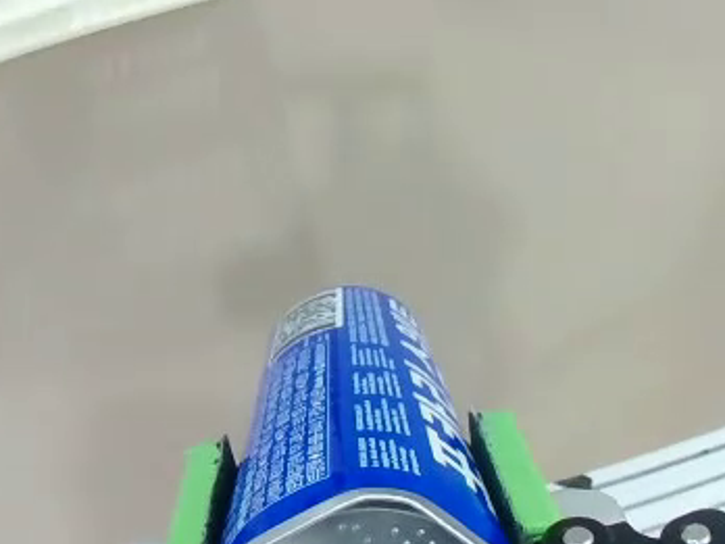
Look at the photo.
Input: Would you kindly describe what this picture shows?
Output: The picture shows a blue can with white printing held between the green and black jaws of a gripper, above a plain greyish-beige surface.
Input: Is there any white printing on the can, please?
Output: Yes, there is white printing on the can.
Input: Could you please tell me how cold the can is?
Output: I'm sorry, but the can's temperature can't be told from this photo.
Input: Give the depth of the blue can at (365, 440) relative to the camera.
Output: That's 0.125 metres.
